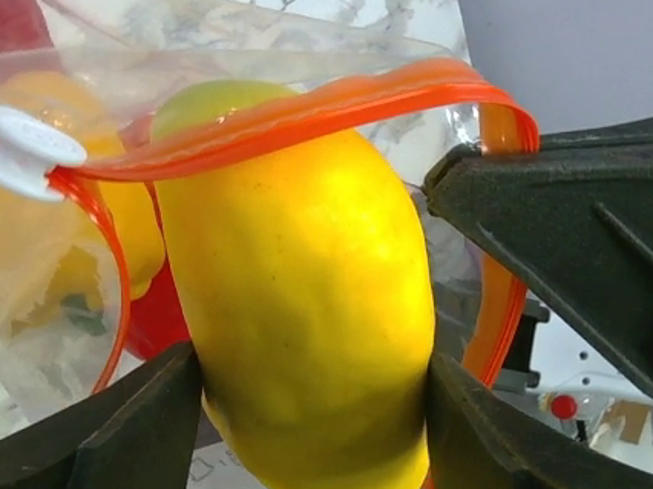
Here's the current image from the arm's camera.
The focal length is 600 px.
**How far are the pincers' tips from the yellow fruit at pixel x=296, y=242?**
The yellow fruit at pixel x=296, y=242 is 4.7 centimeters away.

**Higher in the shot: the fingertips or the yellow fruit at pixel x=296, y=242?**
In the shot, the yellow fruit at pixel x=296, y=242 appears higher than the fingertips.

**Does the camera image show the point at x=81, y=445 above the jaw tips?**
No.

